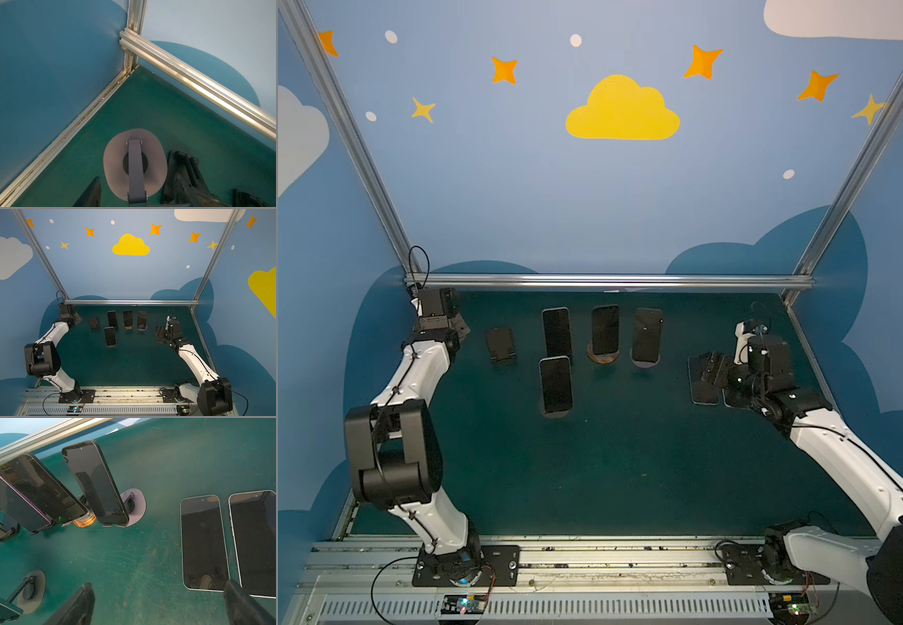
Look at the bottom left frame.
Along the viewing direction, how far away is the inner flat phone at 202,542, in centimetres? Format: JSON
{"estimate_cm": 25.6}
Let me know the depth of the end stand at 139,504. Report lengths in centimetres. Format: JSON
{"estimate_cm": 33.8}
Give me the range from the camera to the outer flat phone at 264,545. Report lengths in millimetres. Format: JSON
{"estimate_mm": 215}
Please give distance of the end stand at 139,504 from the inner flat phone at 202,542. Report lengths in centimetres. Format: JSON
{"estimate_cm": 15.2}
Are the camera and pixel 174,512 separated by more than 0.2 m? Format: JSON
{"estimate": true}
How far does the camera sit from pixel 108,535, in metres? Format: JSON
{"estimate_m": 0.352}
